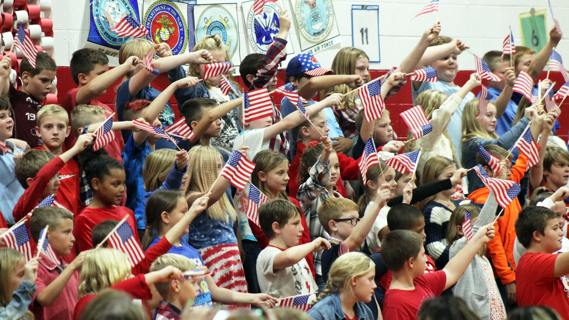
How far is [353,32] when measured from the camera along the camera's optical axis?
53.8 feet

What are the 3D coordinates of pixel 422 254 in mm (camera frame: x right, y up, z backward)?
(796, -544, -7902)

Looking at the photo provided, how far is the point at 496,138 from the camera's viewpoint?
41.0 feet

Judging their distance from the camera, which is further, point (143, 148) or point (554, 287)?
point (143, 148)

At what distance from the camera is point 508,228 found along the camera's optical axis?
10156 millimetres

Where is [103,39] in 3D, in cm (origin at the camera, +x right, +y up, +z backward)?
(-182, 121, -1375)

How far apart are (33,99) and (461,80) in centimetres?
801

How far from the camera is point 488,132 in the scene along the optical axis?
12406mm

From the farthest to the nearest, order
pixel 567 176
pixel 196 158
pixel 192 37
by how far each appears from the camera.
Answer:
1. pixel 192 37
2. pixel 567 176
3. pixel 196 158

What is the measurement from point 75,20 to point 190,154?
494cm

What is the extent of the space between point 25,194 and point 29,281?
192cm

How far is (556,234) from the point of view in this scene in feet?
27.9

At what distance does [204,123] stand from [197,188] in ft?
3.65

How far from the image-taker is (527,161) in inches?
416

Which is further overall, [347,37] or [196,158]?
[347,37]

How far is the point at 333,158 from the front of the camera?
10.0 m

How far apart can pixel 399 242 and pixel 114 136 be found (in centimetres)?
223

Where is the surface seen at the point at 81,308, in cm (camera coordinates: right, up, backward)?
(-89, -65, -601)

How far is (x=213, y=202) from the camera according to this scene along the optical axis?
8.53m

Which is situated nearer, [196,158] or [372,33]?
[196,158]

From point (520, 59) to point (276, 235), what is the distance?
23.3 feet

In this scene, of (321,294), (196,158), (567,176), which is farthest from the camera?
(567,176)

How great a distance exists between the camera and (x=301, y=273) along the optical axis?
827 centimetres
